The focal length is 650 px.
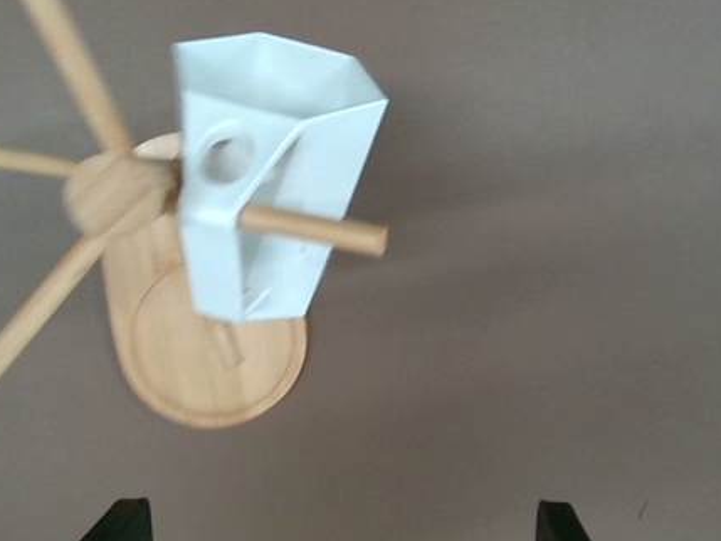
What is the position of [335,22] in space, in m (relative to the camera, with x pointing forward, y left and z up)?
(0.480, 0.018, 0.180)

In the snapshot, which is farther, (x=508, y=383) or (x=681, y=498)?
(x=681, y=498)

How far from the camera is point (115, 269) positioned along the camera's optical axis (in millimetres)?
472

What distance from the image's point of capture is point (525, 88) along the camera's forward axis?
0.512 meters

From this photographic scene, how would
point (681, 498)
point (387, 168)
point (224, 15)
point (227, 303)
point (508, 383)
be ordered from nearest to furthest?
point (227, 303)
point (224, 15)
point (387, 168)
point (508, 383)
point (681, 498)

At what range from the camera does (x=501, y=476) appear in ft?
1.847

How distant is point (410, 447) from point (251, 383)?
0.147m

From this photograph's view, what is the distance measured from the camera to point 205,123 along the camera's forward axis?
23.1 cm

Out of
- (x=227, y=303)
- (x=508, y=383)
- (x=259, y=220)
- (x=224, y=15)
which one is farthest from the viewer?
(x=508, y=383)

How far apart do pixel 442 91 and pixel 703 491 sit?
0.449m

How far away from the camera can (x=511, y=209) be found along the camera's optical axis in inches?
20.71

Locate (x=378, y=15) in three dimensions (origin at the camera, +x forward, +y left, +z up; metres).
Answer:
(0.484, -0.014, 0.187)

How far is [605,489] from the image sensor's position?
583 mm

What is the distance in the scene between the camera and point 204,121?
0.231 m

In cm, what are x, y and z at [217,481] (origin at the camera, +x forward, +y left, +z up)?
(52.0, 11.4, -17.0)

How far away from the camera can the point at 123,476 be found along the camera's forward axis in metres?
0.507

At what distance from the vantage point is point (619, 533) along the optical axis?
593 millimetres

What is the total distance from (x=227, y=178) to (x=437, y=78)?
12.32 inches

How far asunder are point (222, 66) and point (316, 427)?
34.1 cm

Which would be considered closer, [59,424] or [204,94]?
[204,94]

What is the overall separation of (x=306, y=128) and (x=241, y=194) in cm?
3.4

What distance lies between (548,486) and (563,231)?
23.0 cm

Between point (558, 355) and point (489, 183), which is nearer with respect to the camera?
point (489, 183)
